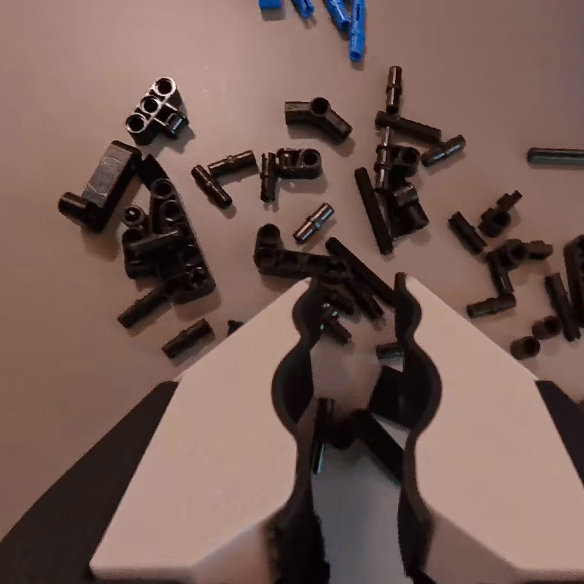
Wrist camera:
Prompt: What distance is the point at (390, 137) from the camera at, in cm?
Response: Roughly 17.6 centimeters.

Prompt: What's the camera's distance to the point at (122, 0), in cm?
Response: Estimated at 19.9 centimeters.

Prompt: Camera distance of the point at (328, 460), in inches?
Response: 6.2 inches, roughly.

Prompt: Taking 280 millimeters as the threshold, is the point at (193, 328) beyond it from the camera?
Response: No

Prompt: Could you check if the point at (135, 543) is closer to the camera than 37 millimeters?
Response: No

